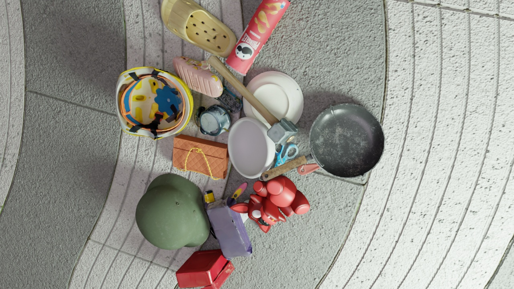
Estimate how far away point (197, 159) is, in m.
1.12
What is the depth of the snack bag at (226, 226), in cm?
116.0
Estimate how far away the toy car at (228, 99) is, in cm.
109.2
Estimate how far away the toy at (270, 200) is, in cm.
108.9
